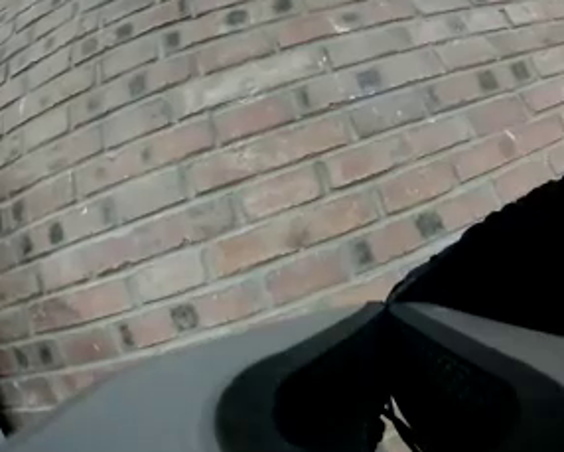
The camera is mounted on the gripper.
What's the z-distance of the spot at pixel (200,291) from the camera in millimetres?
It's about 429 millimetres away.

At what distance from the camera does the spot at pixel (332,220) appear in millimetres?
It's about 400 millimetres away.

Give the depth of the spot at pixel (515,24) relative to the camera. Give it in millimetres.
About 345 millimetres.

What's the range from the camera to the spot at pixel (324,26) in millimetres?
Somewhere near 401 millimetres.

